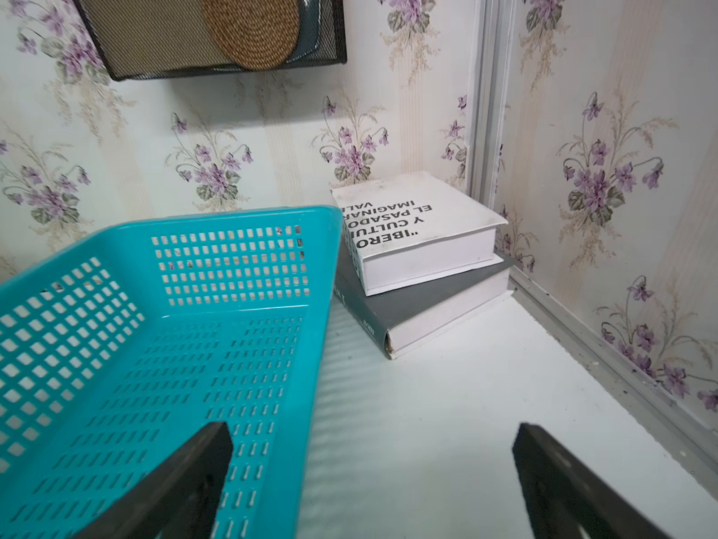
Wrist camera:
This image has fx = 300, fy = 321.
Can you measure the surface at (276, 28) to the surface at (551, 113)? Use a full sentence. From the surface at (276, 28) to the surface at (551, 113) it is 0.353 m.
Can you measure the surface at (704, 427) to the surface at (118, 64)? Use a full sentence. From the surface at (704, 427) to the surface at (118, 64) it is 0.662 m.
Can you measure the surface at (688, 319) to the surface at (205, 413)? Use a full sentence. From the surface at (688, 319) to the surface at (205, 413) it is 0.435 m.
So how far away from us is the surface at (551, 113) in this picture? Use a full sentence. The camera's distance to the surface at (551, 113) comes out to 0.386 m.
